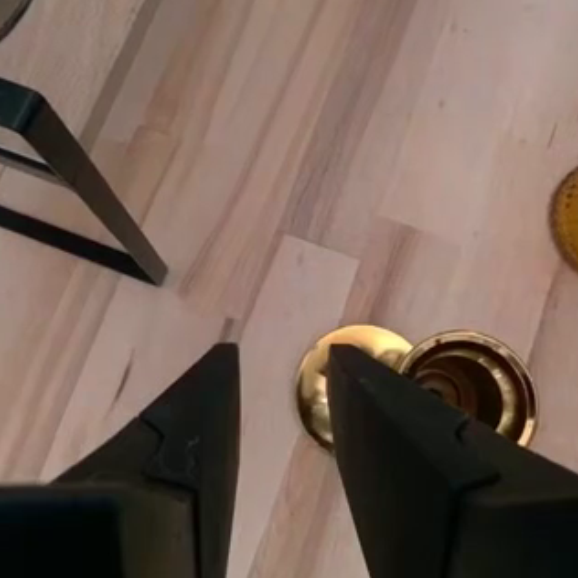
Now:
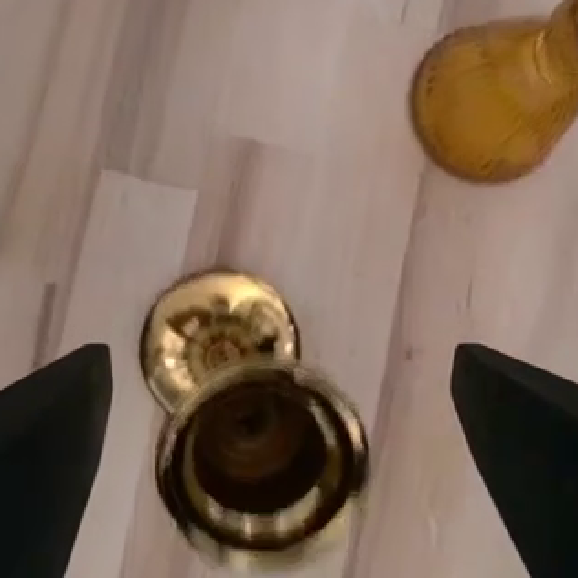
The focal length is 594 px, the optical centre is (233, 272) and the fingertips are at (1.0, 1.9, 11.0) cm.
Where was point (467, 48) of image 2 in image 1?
out of view
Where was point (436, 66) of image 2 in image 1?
[575, 185]
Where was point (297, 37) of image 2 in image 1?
[457, 150]
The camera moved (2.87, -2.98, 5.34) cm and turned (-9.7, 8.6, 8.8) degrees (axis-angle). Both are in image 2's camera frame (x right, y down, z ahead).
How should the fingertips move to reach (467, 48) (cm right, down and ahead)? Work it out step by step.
In image 1: out of view, so can't triangulate
Estimated depth: about 23.8 cm
Right of the camera: about 9.5 cm
Down from the camera: about -9.1 cm
Offset = (right, down, depth) - fingertips = (9.5, -9.1, 23.8) - (1.0, 1.9, 11.0) = (8.5, -11.0, 12.8) cm
Between the fingers? no
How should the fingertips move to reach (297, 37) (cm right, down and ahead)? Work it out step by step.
In image 1: (457, 150)
Lens distortion: small
Corrected for the turn = (457, 150) rotated by (9.7, -8.6, -8.8) degrees = (340, 21)
Disparity in x = 340 - 297 = 43 px
Pixels from centre = 340 - 233 = 107 px
Depth = (focal length * move right - pixels from centre * move ahead) / disparity = (594 * 2.87 - 107 * 5.34) / 43 = (1704.78 - 571.38) / 43 = 1133.4 / 43 = 26.4 cm
Right of the camera = (x - centre x) * depth / focal length = (297 - 233) * 26.4 / 594 = 2.8 cm
Down from the camera = (y - centre y) * depth / focal length = (37 - 272) * 26.4 / 594 = -10.4 cm
Offset = (right, down, depth) - fingertips = (2.8, -10.4, 26.4) - (1.0, 1.9, 11.0) = (1.8, -12.3, 15.4) cm
Between the fingers? no
